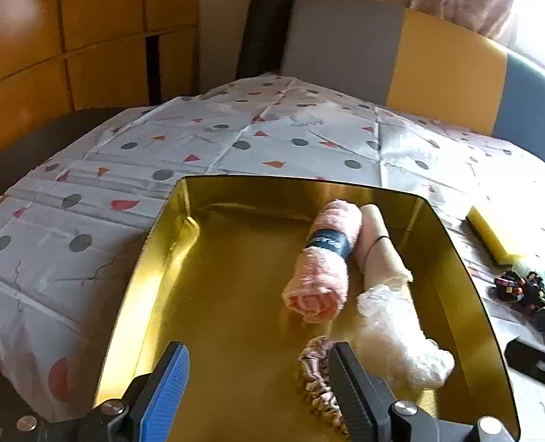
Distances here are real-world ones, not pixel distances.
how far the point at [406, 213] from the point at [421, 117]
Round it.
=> 71 centimeters.
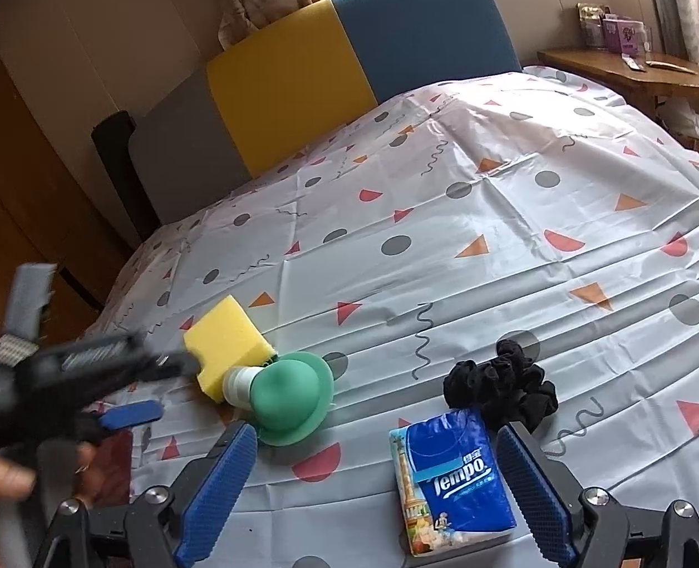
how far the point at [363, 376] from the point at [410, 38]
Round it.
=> 78 centimeters.
